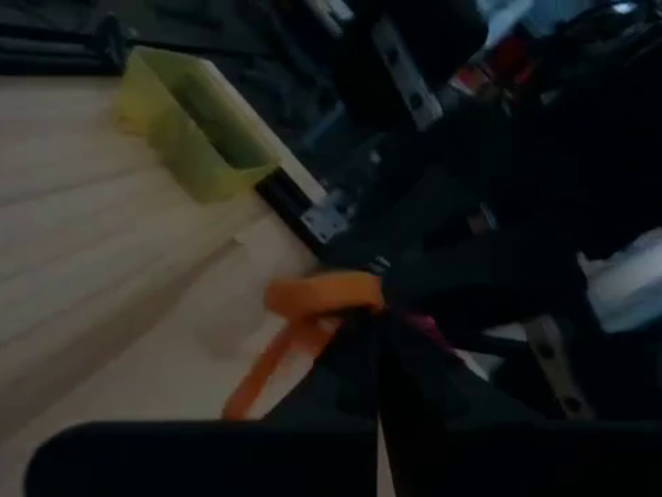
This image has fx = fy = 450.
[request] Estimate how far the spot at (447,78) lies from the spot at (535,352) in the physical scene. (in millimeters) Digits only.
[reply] 106
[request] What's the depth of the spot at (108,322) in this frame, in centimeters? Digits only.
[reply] 34.7
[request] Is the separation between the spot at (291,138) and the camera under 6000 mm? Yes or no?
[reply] Yes.
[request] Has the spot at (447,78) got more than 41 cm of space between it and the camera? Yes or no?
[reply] No.
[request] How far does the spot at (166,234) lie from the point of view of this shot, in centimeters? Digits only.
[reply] 45.0
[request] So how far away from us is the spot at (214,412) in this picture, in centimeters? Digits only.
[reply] 36.6
